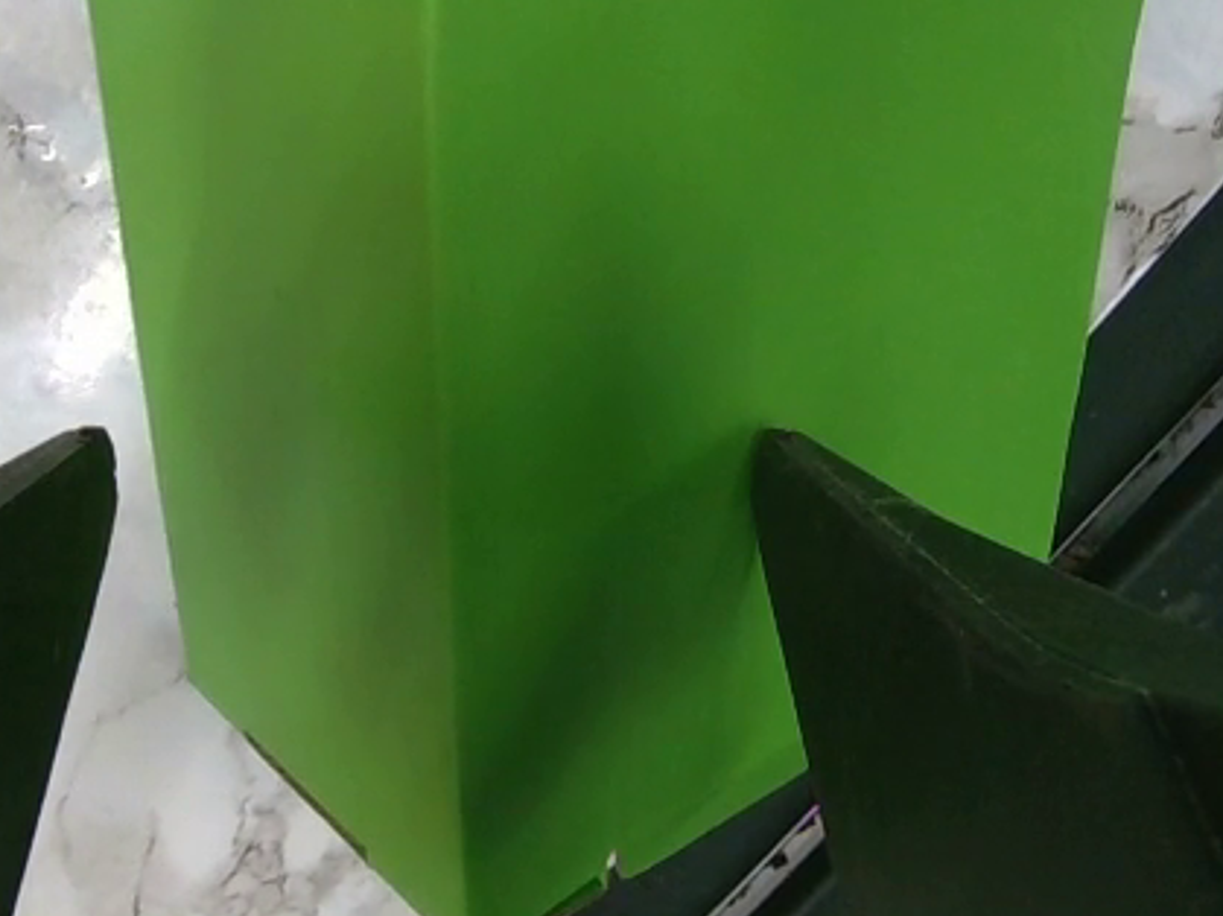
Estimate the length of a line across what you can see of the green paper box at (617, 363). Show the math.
True span ≈ 15.1 cm
Edge pixels: (156, 434), (1090, 291)
Apparent span = sqrt((1090 - 156)^2 + (434 - 291)^2) = 945 px
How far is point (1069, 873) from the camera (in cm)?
7.1
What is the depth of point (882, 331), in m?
0.154
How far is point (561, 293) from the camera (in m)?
0.120
